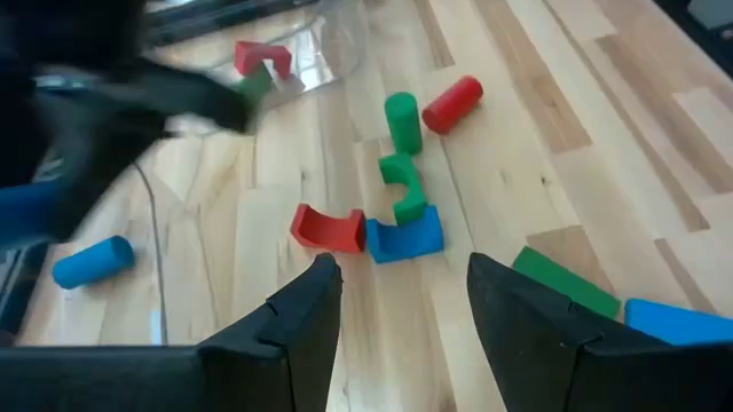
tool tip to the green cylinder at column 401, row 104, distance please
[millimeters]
Approx. 250 millimeters.
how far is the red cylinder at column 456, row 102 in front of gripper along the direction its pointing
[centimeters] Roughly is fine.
Approx. 29 centimeters.
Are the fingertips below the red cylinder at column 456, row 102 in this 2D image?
Yes.
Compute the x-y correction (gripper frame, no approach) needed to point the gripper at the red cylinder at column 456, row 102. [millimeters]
Right 74 millimeters / up 30 millimeters.
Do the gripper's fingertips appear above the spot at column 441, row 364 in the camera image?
Yes.
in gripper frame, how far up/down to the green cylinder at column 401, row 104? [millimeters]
Up 31 millimeters.
